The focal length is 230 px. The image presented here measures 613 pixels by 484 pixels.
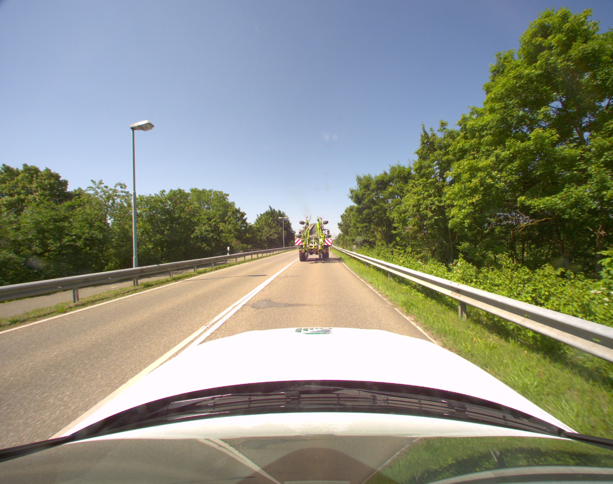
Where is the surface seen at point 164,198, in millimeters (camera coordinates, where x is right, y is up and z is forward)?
(-11937, 3429, 18768)

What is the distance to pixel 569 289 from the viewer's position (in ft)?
15.5

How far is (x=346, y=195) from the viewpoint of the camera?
2140 centimetres

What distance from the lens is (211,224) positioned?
112ft

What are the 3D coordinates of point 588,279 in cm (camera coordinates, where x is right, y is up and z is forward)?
(589, -81, 486)

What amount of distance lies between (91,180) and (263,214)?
53506mm

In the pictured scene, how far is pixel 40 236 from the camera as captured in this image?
10.4 metres

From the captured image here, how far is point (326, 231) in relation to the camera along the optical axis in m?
16.1

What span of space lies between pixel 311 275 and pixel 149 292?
5.89 m

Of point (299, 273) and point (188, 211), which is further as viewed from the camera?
point (188, 211)

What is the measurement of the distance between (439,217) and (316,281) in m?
7.34

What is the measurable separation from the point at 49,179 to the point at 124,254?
26.4m

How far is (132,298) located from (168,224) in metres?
13.8

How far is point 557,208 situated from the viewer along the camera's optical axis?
6.27m

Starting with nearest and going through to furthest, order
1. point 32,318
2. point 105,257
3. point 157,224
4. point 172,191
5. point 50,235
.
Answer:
point 32,318, point 50,235, point 105,257, point 157,224, point 172,191

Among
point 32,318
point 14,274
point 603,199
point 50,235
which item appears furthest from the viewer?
point 50,235

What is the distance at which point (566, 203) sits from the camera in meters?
6.01

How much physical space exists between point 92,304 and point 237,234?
36911mm

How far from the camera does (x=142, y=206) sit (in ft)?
55.7

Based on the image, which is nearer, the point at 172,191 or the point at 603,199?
the point at 603,199

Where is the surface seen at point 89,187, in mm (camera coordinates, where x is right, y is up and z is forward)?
(-12339, 2910, 12810)

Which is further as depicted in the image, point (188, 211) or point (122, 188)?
point (188, 211)

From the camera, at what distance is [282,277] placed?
10048 millimetres
